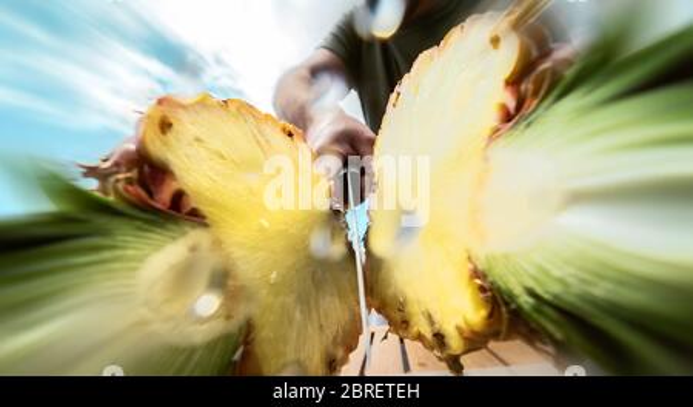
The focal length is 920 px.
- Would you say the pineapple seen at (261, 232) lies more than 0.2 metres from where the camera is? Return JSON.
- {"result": true}
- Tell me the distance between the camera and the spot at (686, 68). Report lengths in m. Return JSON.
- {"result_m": 0.391}
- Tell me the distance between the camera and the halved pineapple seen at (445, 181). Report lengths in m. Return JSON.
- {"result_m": 0.412}
